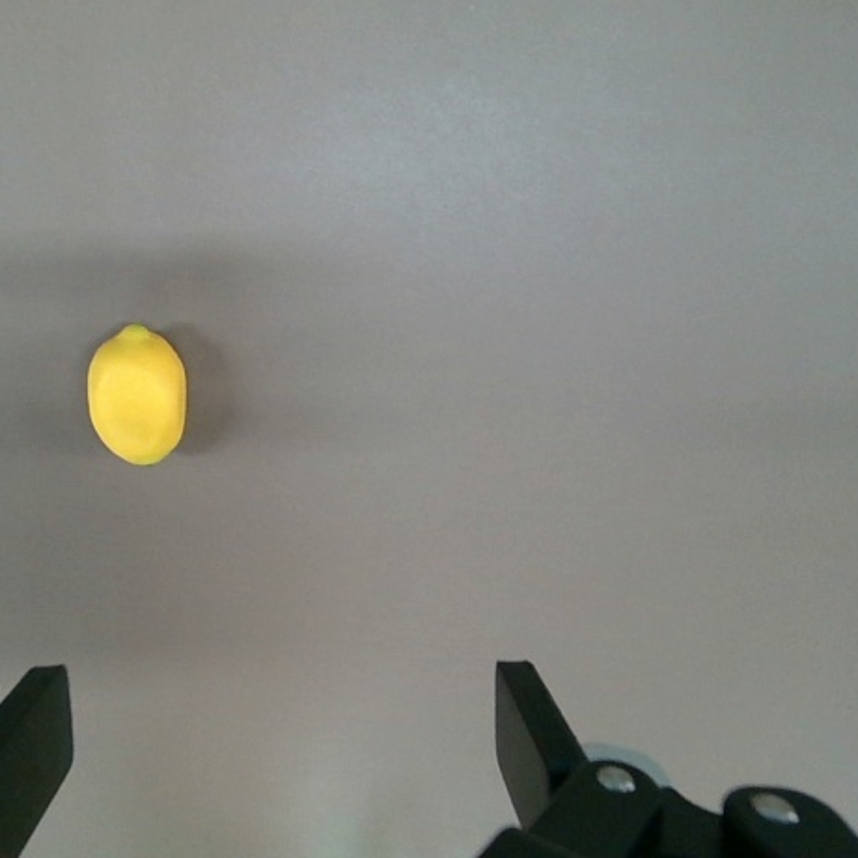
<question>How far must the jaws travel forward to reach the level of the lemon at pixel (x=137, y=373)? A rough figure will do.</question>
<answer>11 inches</answer>
